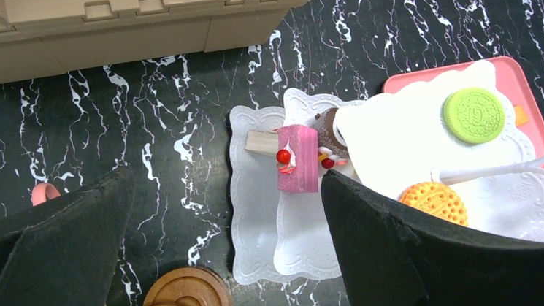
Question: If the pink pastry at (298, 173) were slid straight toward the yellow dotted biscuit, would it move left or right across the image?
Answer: right

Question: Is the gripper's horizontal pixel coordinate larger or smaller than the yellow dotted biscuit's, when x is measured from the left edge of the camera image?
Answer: smaller

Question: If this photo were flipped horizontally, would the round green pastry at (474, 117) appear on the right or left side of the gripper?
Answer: left

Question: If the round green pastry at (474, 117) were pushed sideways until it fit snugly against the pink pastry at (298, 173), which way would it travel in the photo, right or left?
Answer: left

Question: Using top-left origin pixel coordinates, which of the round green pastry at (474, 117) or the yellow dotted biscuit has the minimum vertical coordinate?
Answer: the round green pastry

